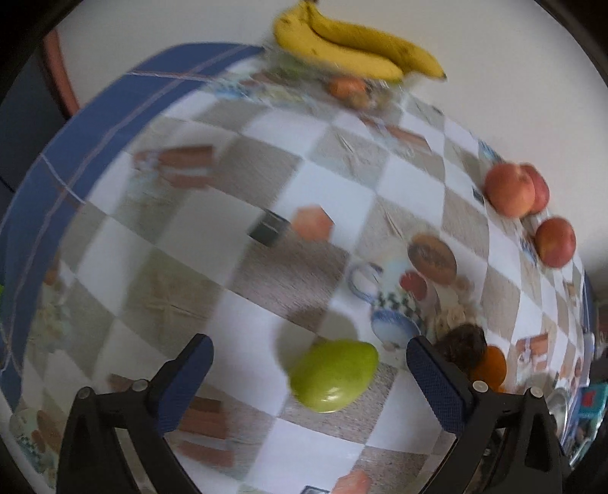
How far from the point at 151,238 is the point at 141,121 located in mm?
169

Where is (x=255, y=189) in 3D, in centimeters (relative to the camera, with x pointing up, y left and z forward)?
(5.9, 4.0, 16.8)

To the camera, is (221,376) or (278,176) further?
(278,176)

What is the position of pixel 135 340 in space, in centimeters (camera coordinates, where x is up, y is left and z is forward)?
(-5.0, 11.8, 12.2)

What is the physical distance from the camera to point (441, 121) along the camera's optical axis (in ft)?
0.845

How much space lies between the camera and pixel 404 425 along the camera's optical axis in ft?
0.433

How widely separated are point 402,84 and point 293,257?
227 mm

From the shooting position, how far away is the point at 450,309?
16.4cm

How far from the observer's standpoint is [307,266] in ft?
0.514

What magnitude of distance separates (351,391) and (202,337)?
78mm

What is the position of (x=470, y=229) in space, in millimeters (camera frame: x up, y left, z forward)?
(37, -161, 189)

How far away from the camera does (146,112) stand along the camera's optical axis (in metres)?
0.184

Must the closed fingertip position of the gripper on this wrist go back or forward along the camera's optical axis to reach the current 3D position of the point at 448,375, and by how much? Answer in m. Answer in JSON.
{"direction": "back", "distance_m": 0.060}

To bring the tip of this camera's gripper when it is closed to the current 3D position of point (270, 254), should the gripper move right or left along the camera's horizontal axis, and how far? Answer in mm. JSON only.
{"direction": "left", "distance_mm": 25}

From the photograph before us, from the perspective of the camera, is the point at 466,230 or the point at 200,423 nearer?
the point at 200,423

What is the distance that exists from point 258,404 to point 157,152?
227 mm

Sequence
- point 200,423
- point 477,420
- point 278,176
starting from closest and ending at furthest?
1. point 477,420
2. point 200,423
3. point 278,176

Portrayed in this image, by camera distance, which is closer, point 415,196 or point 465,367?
point 465,367

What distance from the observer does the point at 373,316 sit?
15.4 centimetres

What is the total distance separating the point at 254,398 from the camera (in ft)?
0.414

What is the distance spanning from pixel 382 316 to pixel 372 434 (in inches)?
3.43

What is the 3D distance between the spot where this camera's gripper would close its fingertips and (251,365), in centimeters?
4.3

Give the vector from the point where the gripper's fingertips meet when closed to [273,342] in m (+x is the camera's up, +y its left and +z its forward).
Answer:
(-0.012, 0.022, 0.009)

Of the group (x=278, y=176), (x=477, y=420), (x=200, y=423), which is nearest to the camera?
(x=477, y=420)

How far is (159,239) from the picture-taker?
0.478ft

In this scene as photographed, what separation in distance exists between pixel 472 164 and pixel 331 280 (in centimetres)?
26.9

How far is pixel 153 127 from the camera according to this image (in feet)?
0.579
